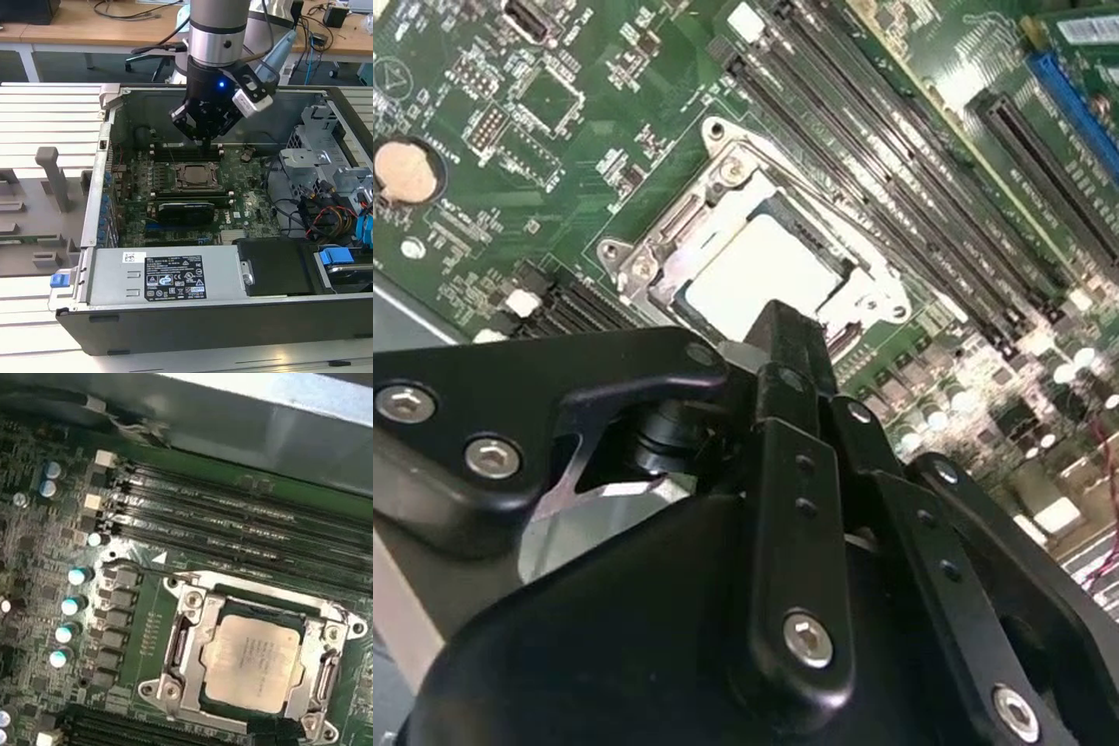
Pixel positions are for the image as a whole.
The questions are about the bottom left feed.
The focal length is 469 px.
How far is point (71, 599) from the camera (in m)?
0.225
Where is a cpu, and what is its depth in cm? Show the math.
Pixel: (250, 655)
Edges: (202, 651), (292, 674)
Size in the image = sqrt((292 - 202)^2 + (674 - 651)^2) = 93 px
Real size ≈ 4.5 cm
Distance = focal length * real size / size in the image = 469 * 4.5 / 93 = 22.7 cm
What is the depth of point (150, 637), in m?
0.232
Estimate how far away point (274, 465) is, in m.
0.207
